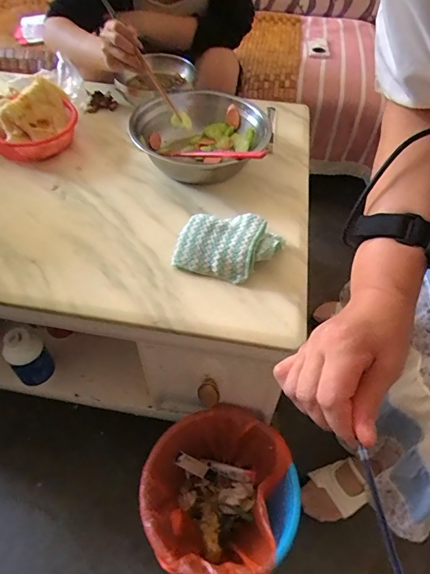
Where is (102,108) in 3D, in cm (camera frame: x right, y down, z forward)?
(-24.5, -38.8, 83.2)

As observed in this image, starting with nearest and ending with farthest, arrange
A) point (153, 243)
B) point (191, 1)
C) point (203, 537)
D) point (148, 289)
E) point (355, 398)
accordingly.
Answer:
point (355, 398), point (148, 289), point (153, 243), point (203, 537), point (191, 1)

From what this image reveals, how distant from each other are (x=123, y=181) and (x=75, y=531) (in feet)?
2.435

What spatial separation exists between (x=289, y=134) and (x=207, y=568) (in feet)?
2.562

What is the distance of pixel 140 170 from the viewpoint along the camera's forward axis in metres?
0.721

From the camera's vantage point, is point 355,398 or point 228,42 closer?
point 355,398

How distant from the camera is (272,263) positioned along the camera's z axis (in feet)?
1.924

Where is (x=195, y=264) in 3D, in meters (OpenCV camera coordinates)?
(-0.028, -0.033, 0.558)

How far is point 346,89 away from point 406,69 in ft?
3.520

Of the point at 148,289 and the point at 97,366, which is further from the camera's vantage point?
the point at 97,366

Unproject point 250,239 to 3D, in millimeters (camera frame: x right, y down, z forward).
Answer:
(49, -67, 550)

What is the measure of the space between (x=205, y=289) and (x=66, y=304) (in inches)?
7.51

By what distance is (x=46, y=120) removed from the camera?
72.2 cm

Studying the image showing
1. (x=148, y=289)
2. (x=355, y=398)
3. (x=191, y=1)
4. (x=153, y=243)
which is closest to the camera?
(x=355, y=398)

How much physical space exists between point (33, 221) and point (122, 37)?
333mm

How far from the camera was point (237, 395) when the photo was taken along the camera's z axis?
2.250 feet

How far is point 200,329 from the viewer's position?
0.520 metres

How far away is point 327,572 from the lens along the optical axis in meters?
0.796

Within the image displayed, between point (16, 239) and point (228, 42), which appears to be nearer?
point (16, 239)

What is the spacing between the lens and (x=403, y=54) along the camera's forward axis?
29.3 cm

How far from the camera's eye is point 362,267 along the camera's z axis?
347 mm

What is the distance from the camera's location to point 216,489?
0.815 m

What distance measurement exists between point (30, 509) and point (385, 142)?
0.965m
